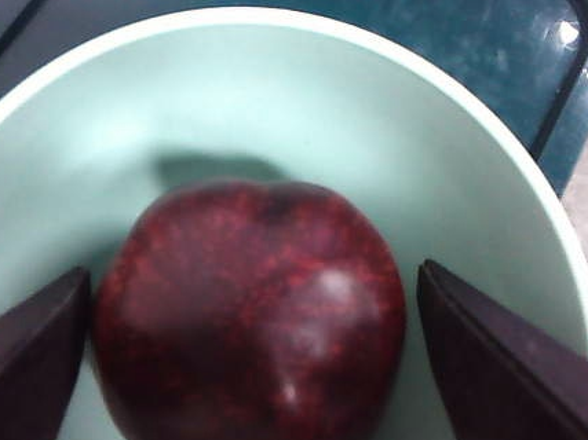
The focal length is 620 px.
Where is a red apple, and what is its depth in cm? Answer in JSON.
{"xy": [251, 310], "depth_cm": 9.3}
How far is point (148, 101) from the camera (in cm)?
14.1
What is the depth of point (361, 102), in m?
0.136
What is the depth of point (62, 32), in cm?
17.9
